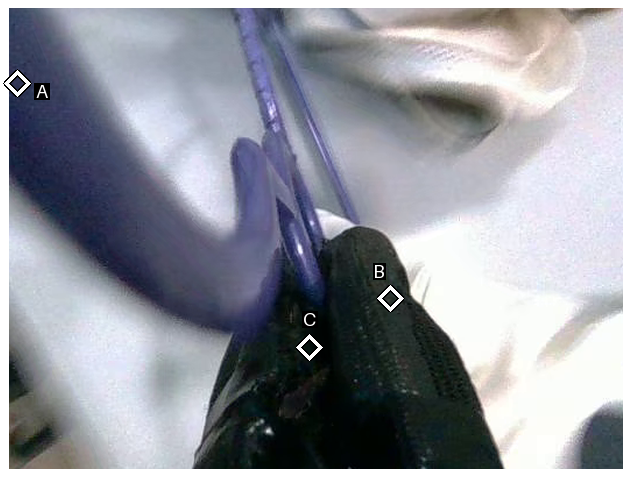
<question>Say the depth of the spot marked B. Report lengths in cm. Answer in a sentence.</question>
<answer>The picture puts the spot marked B at a depth of 6.9 cm.</answer>
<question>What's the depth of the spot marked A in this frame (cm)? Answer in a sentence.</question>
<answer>Along the camera's viewing axis, the spot marked A is 5.1 cm out.</answer>
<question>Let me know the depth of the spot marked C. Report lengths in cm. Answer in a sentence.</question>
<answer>Relative to the camera, the spot marked C sits at a depth of 6.6 cm.</answer>
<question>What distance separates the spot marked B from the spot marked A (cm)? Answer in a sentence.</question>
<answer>The direct distance between the spot marked B and the spot marked A works out to 5.5 cm.</answer>
